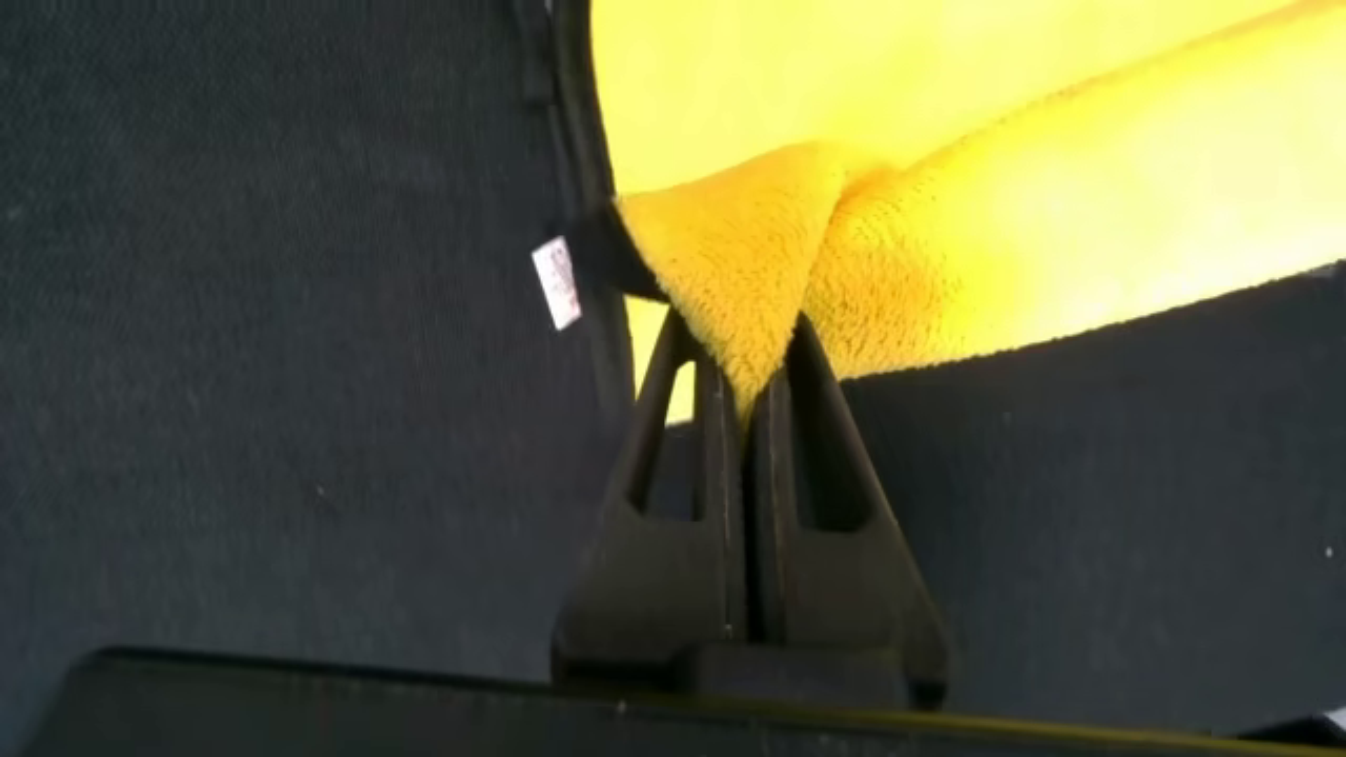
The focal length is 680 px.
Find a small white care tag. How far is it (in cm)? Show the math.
Position in the image: (554, 253)
Edges: (546, 243), (572, 321)
Apparent size = sqrt((572 - 546)^2 + (321 - 243)^2) = 82 px
Physical size ≈ 2.4 cm
Distance from the camera = focal length * physical size / apparent size = 680 * 2.4 / 82 = 19.9 cm
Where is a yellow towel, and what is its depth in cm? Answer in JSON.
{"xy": [1143, 196], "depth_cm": 19.6}
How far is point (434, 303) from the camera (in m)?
0.194
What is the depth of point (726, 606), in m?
0.081
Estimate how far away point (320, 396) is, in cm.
19.6
